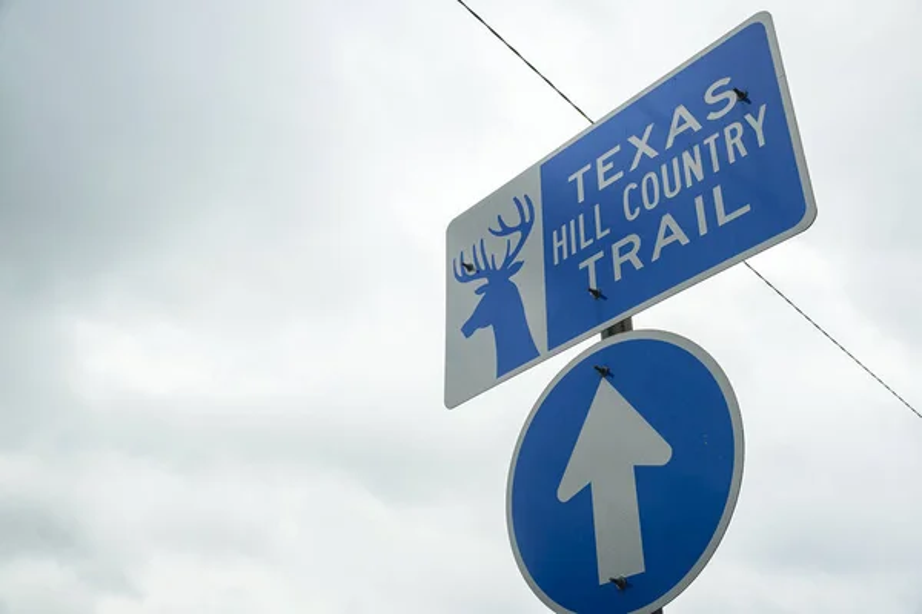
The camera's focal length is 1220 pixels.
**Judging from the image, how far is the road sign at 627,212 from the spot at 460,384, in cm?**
55.0 centimeters

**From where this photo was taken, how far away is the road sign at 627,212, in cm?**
258.8 centimeters

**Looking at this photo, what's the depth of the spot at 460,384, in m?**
2.775 meters

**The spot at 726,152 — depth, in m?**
2.460 meters

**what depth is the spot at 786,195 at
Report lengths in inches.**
92.1 inches

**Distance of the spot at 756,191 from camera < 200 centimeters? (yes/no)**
No

